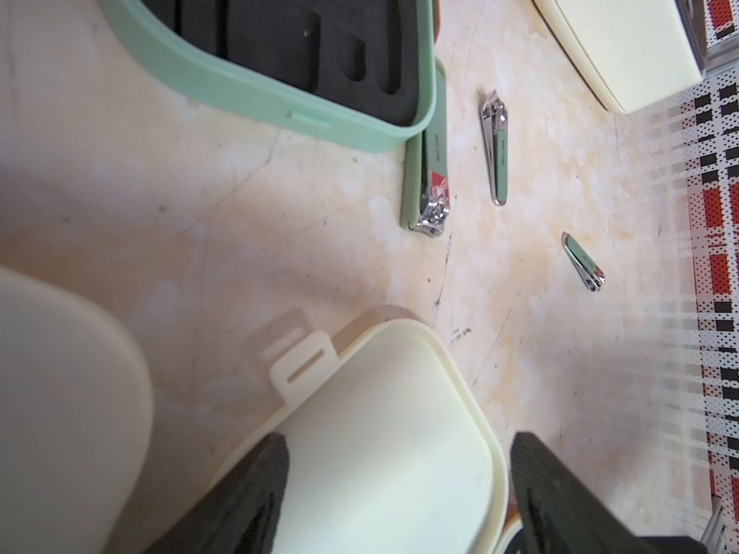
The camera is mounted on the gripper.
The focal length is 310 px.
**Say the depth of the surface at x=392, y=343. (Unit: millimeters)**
128 mm

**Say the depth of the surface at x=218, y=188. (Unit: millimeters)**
97 mm

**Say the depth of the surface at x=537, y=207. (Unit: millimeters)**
202 mm

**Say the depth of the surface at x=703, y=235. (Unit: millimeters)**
526 mm

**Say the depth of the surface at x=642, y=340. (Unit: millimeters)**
305 mm

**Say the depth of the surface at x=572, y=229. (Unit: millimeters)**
229 mm

